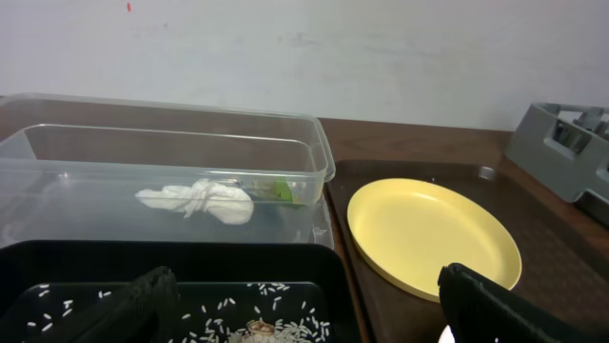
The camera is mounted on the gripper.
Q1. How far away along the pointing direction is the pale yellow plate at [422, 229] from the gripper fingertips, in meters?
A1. ~0.23 meters.

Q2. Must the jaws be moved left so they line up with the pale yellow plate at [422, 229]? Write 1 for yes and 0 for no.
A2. 0

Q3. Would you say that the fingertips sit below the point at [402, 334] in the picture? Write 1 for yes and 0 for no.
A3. 0.

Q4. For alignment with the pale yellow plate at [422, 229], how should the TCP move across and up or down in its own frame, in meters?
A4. 0.14 meters to the right, 0.15 meters down.

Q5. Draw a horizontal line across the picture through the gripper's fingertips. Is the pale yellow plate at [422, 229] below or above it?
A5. Above.

